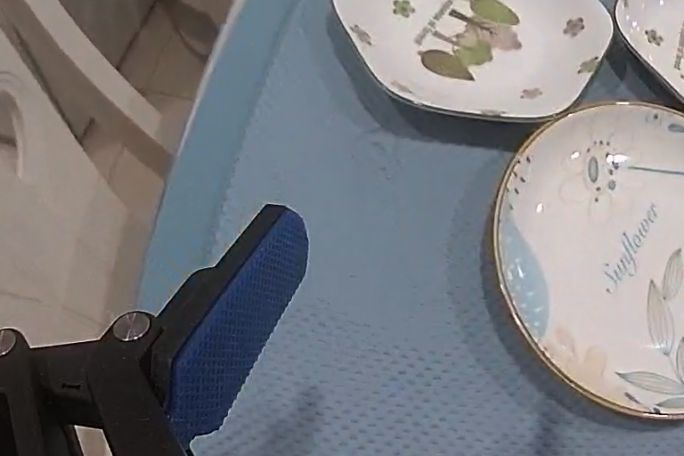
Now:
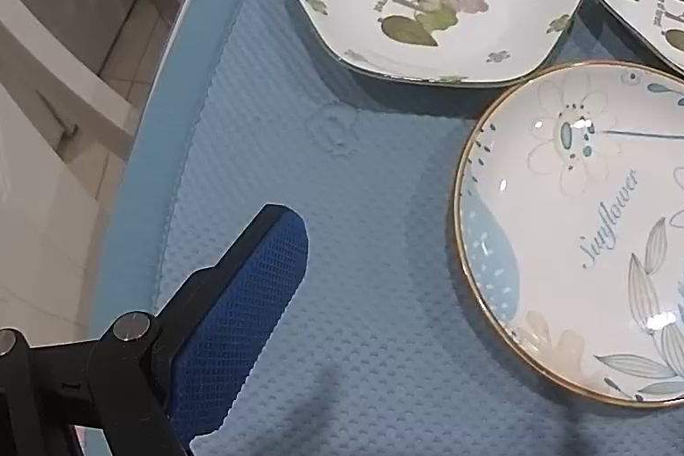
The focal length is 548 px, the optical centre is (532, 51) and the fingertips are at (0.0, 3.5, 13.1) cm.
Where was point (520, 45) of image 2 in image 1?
[552, 84]
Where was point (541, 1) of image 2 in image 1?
[571, 42]
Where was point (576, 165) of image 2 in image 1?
[602, 197]
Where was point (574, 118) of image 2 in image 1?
[601, 153]
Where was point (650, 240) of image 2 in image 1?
[668, 268]
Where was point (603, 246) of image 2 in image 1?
[625, 272]
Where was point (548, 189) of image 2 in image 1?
[576, 218]
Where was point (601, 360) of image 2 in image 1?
[622, 376]
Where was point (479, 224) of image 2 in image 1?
[514, 249]
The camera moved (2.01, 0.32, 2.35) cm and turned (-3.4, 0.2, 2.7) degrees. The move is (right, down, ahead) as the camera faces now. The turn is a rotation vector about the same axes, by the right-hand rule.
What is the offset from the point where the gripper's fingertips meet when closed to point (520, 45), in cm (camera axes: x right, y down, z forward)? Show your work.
Match in image 1: (552, 84)
Lens distortion: small
With the camera's turn undone = (552, 84) rotated by (3.4, -0.2, -2.7) degrees = (551, 51)
Shift in x = 551 - 520 = 31 px
Pixels from centre = 551 - 532 = 19 px
Depth = (focal length * move right - pixels from centre * move ahead) / shift = (548 * 2.01 - 19 * 2.35) / 31 = (1101.48 - 44.65) / 31 = 1056.83 / 31 = 34.1 cm
Right of the camera = (x - centre x) * depth / focal length = (520 - 532) * 34.1 / 548 = -0.7 cm
Down from the camera = (y - centre y) * depth / focal length = (45 - 51) * 34.1 / 548 = -0.4 cm
From the fingertips = (right, down, depth) - fingertips = (-0.7, -0.4, 34.1) - (0.0, 3.5, 13.1) = (-0.7, -3.9, 21.0) cm
Between the fingers? no
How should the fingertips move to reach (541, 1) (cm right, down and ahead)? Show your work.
Match in image 1: (571, 42)
Lens distortion: small
With the camera's turn undone = (571, 42) rotated by (3.4, -0.2, -2.7) degrees = (568, 8)
Shift in x = 568 - 541 = 27 px
Pixels from centre = 568 - 532 = 36 px
Depth = (focal length * move right - pixels from centre * move ahead) / shift = (548 * 2.01 - 36 * 2.35) / 27 = (1101.48 - 84.6) / 27 = 1016.88 / 27 = 37.7 cm
Right of the camera = (x - centre x) * depth / focal length = (541 - 532) * 37.7 / 548 = 0.6 cm
Down from the camera = (y - centre y) * depth / focal length = (1 - 51) * 37.7 / 548 = -3.4 cm
From the fingertips = (right, down, depth) - fingertips = (0.6, -3.4, 37.7) - (0.0, 3.5, 13.1) = (0.6, -6.9, 24.6) cm
Between the fingers? no
